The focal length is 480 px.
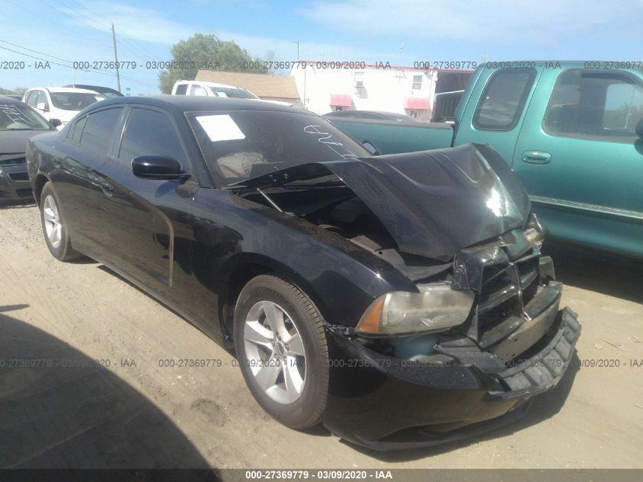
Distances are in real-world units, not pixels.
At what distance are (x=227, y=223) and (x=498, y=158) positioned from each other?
6.01ft

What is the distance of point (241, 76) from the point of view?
41.3 meters

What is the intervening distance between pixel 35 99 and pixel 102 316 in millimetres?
12641

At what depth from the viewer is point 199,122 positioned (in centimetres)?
312

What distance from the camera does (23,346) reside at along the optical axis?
3.21m

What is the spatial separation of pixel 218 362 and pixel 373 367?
4.67 feet

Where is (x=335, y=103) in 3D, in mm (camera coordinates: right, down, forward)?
(1044, -10155, 35530)

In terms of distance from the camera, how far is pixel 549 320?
8.26ft

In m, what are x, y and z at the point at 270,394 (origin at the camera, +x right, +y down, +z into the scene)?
(-0.26, 0.79, 2.47)

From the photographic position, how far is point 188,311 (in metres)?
2.98

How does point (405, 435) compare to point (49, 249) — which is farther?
point (49, 249)

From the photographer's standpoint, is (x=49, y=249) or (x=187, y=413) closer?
(x=187, y=413)

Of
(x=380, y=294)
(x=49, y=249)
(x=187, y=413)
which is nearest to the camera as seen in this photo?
(x=380, y=294)

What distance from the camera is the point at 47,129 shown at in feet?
26.1

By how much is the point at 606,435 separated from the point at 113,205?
3.38m

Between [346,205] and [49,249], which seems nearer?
[346,205]

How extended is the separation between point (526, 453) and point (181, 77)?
70.5 meters

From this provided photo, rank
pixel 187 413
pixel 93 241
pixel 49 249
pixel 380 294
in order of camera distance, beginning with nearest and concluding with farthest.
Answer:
pixel 380 294 → pixel 187 413 → pixel 93 241 → pixel 49 249

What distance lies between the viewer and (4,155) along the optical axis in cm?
664

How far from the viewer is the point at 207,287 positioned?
2.73 m

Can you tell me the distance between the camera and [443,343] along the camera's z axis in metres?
2.10

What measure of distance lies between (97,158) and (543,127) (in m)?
3.72

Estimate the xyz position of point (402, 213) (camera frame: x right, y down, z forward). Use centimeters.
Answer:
(39, -13, 232)
